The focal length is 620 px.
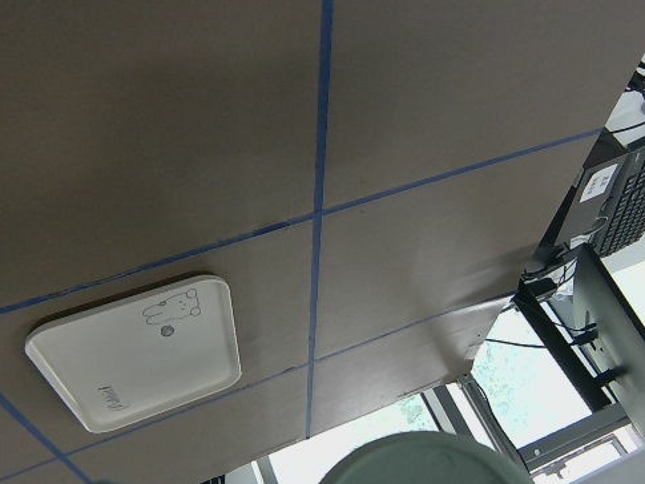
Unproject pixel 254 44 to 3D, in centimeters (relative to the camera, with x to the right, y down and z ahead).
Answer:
(-5.3, -15.4, 48.1)

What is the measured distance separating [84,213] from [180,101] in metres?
0.14

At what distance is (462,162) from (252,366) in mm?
447

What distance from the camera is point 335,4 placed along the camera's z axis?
481 mm

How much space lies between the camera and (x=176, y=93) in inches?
19.26

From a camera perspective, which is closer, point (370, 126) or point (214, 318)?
point (370, 126)

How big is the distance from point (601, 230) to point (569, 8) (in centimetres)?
83.0

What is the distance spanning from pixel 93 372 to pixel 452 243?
0.51 m

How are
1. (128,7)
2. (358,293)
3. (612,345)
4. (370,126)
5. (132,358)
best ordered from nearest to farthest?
(128,7) < (370,126) < (132,358) < (358,293) < (612,345)

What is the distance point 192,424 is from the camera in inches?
40.57

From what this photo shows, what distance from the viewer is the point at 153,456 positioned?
107.3 centimetres

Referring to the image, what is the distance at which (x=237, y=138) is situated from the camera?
21.79 inches

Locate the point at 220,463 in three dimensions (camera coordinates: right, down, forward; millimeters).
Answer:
(-205, 443, 1239)

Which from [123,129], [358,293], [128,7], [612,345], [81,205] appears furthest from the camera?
[612,345]

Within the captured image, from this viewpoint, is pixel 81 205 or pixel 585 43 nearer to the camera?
pixel 81 205

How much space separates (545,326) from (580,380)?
0.12m

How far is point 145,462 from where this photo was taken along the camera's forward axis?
1.08 meters

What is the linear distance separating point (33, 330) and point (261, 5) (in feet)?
1.39

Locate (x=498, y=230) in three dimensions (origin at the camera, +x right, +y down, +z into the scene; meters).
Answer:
(0.259, -0.017, 0.905)

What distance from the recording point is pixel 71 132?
481 mm

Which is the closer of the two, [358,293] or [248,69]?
[248,69]

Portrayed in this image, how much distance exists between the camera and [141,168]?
1.763ft

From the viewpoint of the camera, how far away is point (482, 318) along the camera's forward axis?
1.18m
